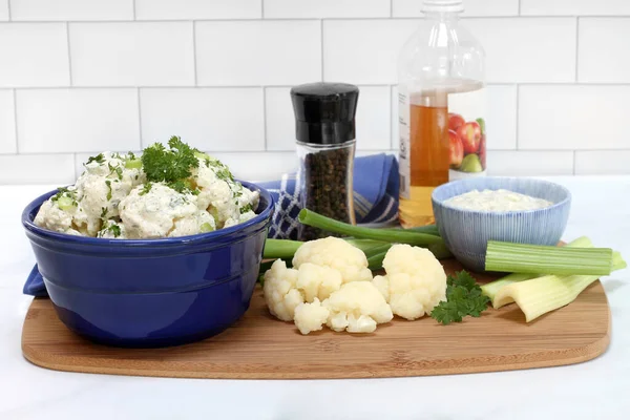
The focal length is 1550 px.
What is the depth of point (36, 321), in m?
1.17
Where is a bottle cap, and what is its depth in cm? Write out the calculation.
Location: (324, 112)
Edges: (295, 116), (356, 108)
Apparent size = √((356 − 295)² + (116 − 108)²) = 62 px
Real size ≈ 5.2 cm
Distance = focal length × real size ÷ apparent size = 1550 × 5.2 ÷ 62 = 130.0 cm
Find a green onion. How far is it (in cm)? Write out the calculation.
Location: (369, 231)
Edges: (297, 217), (444, 247)
Apparent size = √((444 − 297)² + (247 − 217)²) = 150 px
Real size ≈ 12.3 cm
Distance = focal length × real size ÷ apparent size = 1550 × 12.3 ÷ 150 = 127.1 cm
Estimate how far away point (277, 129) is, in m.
1.56
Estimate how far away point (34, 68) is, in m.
1.55
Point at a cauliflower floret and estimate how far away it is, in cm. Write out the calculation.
Location: (335, 258)
Edges: (298, 248), (371, 272)
Apparent size = √((371 − 298)² + (272 − 248)²) = 77 px
Real size ≈ 5.9 cm
Distance = focal length × real size ÷ apparent size = 1550 × 5.9 ÷ 77 = 118.8 cm
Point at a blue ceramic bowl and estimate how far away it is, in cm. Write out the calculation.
Location: (150, 280)
Edges: (45, 285), (257, 274)
Apparent size = √((257 − 45)² + (285 − 274)²) = 212 px
Real size ≈ 15.1 cm
Distance = focal length × real size ÷ apparent size = 1550 × 15.1 ÷ 212 = 110.4 cm
